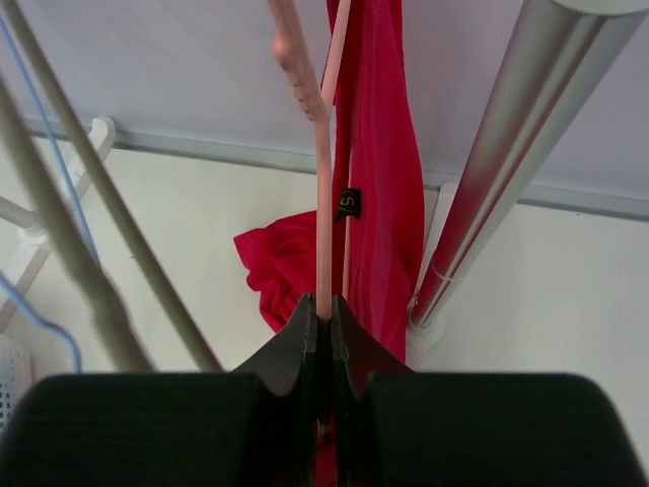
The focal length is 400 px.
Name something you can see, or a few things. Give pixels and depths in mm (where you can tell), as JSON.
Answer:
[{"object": "pink hanger", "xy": [322, 233]}, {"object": "t-shirt", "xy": [380, 203], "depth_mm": 184}]

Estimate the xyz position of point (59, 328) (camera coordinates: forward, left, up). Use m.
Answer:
(0.514, 0.353, -0.105)

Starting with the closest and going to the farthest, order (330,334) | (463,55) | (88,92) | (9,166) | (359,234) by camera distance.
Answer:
(330,334), (359,234), (463,55), (88,92), (9,166)

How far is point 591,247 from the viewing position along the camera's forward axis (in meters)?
0.487

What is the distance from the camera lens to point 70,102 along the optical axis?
0.558 meters

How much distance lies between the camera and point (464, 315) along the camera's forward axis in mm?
474

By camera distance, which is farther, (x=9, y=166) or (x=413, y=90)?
(x=9, y=166)

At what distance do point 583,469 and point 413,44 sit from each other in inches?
15.33

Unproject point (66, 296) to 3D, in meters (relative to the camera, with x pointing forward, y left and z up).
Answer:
(0.530, 0.353, -0.066)

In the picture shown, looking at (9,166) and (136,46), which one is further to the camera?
(9,166)

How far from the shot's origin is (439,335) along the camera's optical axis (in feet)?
1.465

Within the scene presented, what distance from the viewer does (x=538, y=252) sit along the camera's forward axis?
0.491m

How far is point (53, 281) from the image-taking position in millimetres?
539

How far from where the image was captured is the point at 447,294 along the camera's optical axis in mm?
279

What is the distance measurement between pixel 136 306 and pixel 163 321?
4.4cm

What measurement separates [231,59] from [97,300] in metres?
0.354

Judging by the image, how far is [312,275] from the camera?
47.1 cm

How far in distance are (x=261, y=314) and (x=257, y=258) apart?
0.223 ft
